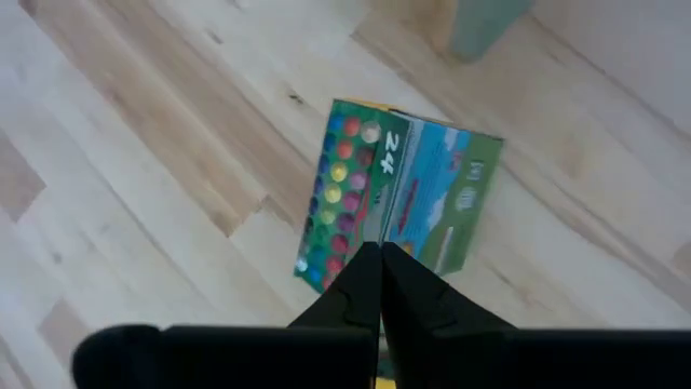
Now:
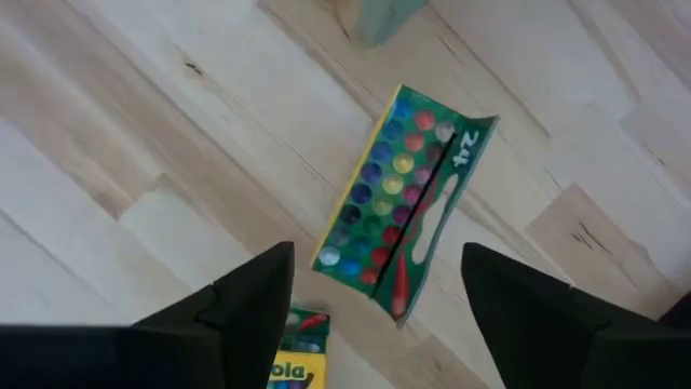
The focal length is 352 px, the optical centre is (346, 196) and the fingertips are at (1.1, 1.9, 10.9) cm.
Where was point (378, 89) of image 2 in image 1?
[473, 106]
